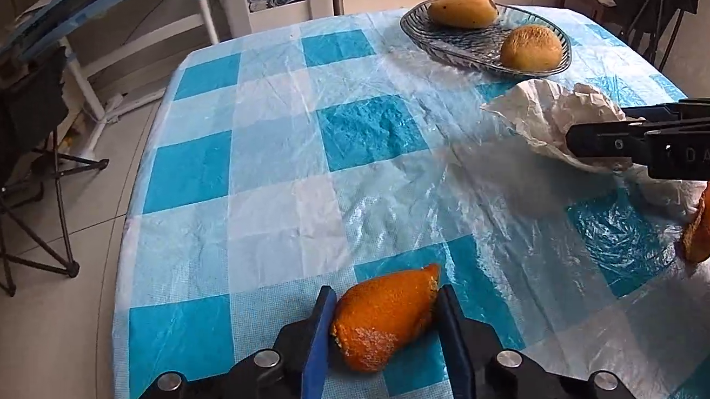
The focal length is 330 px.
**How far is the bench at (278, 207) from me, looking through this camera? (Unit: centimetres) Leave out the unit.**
15.4

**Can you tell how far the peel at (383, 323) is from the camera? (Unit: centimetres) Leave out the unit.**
10.7

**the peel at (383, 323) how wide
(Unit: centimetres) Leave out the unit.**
2.8

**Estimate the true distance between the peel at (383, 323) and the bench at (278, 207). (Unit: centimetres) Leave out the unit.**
7.9

